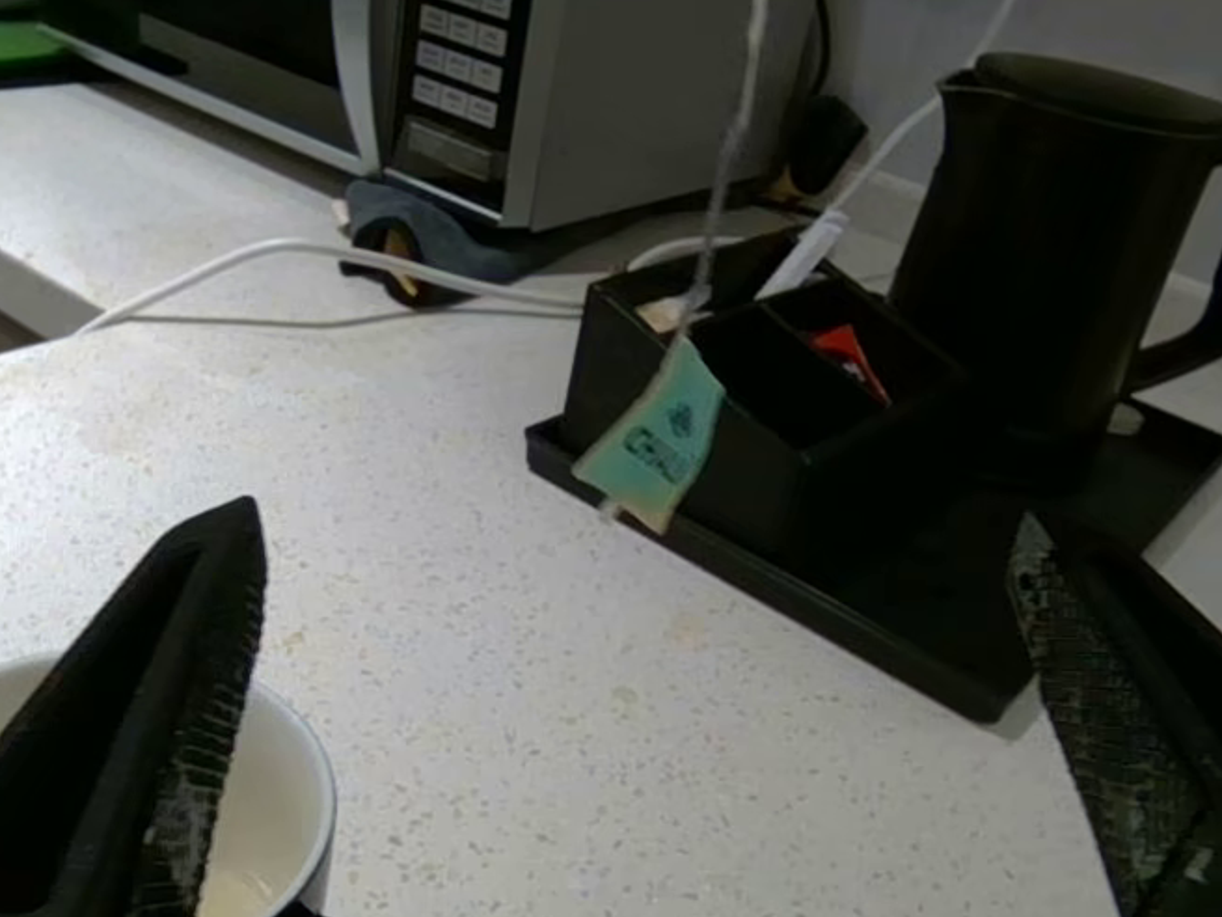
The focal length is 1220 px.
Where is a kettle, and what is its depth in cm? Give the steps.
Location: (1083, 155)
Endpoints: (1034, 481), (1133, 76)
Apparent size = √((1133 − 1034)² + (481 − 76)²) = 417 px
True size ≈ 19.2 cm
Depth = focal length × true size ÷ apparent size = 1220 × 19.2 ÷ 417 = 56.2 cm
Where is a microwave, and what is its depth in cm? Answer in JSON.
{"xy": [487, 58], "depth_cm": 68.3}
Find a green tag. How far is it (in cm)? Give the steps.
Location: (643, 463)
Endpoints: (631, 408), (701, 467)
Apparent size = √((701 − 631)² + (467 − 408)²) = 92 px
True size ≈ 3.8 cm
Depth = focal length × true size ÷ apparent size = 1220 × 3.8 ÷ 92 = 50.4 cm
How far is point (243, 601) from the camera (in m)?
0.12
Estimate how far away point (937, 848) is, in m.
0.40
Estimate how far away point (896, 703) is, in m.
0.46
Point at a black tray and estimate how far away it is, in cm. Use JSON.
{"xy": [900, 599], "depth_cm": 50.8}
